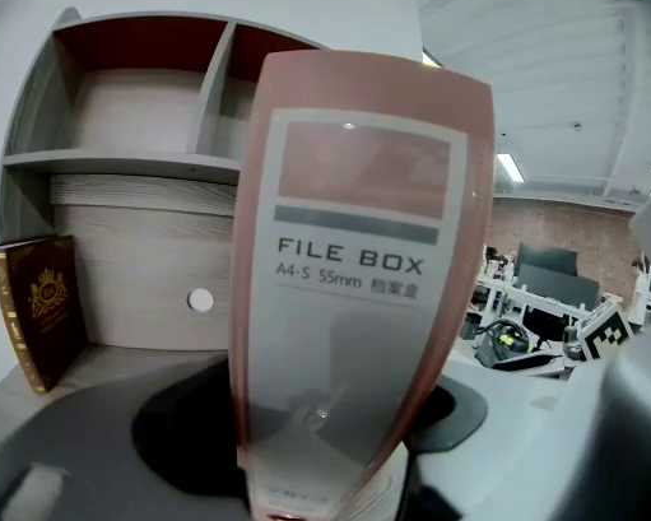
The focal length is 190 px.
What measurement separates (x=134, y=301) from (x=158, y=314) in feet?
0.17

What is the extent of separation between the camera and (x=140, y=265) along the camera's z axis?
0.842ft

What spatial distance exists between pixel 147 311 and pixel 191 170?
0.28m

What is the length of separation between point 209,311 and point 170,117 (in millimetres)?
369

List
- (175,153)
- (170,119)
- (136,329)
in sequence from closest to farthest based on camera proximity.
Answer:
1. (175,153)
2. (170,119)
3. (136,329)

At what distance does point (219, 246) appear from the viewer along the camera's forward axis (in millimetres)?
320

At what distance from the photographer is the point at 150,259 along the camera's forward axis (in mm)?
264

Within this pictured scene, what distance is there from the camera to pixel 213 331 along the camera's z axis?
0.34 metres

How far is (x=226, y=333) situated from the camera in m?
0.36

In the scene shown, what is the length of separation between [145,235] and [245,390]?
1.137 ft

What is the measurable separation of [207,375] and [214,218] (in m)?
0.30

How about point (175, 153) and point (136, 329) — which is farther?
point (136, 329)

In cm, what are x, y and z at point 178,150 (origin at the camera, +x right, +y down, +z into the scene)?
(-24.5, -18.9, 24.9)

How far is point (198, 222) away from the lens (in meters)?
0.29

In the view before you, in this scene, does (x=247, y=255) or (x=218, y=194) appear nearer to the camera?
(x=247, y=255)

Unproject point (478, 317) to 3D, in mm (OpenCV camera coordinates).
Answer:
(1830, 672, 1932)

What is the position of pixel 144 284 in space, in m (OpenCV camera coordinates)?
(-0.328, 0.044, 0.265)

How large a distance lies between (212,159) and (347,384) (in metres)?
0.23

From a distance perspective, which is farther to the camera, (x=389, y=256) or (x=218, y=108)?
(x=218, y=108)

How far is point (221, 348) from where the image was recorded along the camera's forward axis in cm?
35.6

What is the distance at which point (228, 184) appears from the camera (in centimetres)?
28.0

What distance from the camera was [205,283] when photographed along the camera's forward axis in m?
0.32

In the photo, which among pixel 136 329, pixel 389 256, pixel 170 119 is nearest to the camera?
pixel 389 256
